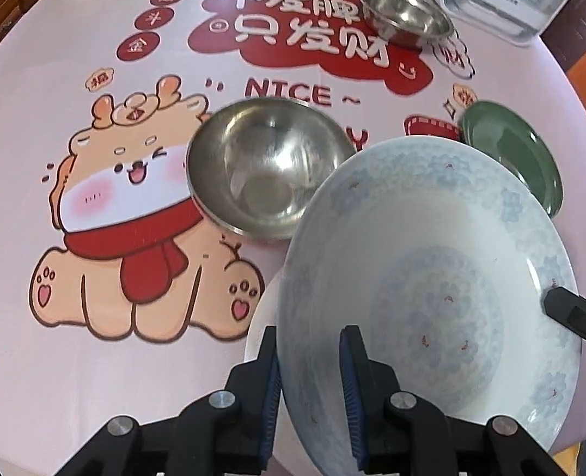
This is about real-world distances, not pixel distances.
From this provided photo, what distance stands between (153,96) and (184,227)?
0.160 metres

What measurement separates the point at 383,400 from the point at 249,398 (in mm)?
35

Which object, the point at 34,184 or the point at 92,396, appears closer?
the point at 92,396

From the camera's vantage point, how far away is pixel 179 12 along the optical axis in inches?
14.70

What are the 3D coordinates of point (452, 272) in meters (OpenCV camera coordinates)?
(0.081, 0.017, 0.156)

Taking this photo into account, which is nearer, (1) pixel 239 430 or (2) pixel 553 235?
(1) pixel 239 430

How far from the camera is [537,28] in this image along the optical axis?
442 millimetres

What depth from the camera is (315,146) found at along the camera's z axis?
9.93 inches

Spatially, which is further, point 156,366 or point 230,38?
point 230,38

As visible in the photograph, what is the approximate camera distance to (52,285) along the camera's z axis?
0.230m

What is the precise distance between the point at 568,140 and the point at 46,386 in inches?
31.04

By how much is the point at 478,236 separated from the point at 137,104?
33.2cm

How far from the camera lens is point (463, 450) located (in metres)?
0.060

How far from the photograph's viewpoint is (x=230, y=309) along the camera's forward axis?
0.250m

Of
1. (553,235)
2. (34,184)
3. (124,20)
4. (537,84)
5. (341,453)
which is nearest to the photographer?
(341,453)

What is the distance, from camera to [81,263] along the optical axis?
0.242 metres

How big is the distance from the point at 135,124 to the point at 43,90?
0.548 ft

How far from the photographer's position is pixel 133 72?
0.321 m

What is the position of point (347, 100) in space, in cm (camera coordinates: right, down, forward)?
(5.9, -15.3, 34.7)

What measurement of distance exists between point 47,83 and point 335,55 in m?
0.369

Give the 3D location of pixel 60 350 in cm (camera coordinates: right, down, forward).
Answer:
(-19.1, 8.9, 21.4)

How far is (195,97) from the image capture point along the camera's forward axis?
31.9 centimetres

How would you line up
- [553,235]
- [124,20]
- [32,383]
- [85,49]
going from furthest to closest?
[124,20] → [85,49] → [32,383] → [553,235]
